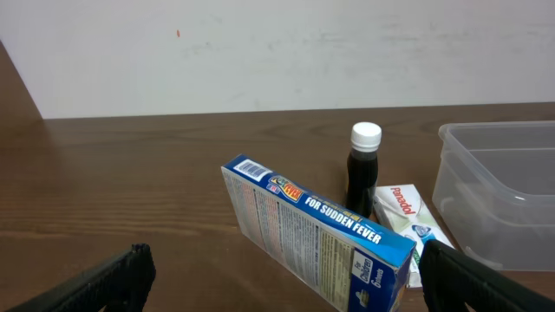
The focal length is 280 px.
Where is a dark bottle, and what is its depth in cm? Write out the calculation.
Location: (365, 135)
Edges: (348, 168), (377, 170)
Size in pixels = √((377 − 348)² + (170 − 168)²) = 29 px
Physical size ≈ 3.1 cm
Distance = focal length × physical size / size in pixels = 280 × 3.1 / 29 = 29.9 cm
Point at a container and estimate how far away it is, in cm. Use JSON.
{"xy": [494, 191], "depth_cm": 22.4}
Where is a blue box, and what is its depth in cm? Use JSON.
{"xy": [342, 252], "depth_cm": 19.7}
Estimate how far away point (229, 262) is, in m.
0.289
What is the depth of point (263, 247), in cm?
29.6
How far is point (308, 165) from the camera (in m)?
0.431
